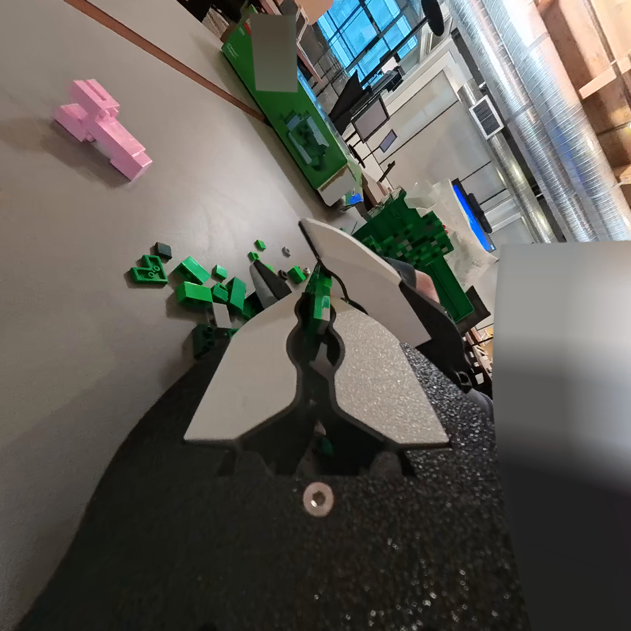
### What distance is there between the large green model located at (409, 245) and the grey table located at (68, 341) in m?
0.394 m.

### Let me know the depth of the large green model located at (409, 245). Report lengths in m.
0.394 m.

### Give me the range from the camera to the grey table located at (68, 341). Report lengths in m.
0.096 m.

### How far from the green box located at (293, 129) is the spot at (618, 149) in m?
5.727 m.

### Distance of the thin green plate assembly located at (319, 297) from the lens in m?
0.119 m.

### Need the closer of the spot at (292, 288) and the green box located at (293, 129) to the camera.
The spot at (292, 288).

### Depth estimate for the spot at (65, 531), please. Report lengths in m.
0.075 m.

